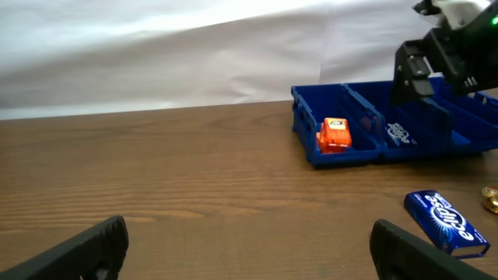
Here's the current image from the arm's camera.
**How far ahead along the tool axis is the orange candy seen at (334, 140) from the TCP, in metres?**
The orange candy seen at (334, 140): 0.286 m.

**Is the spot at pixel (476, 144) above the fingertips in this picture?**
Yes.

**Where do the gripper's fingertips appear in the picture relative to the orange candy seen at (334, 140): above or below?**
In the picture, the gripper's fingertips are below the orange candy seen at (334, 140).

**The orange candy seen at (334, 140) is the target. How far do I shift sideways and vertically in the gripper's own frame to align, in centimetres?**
Go 12.3 cm right and 9.9 cm down.

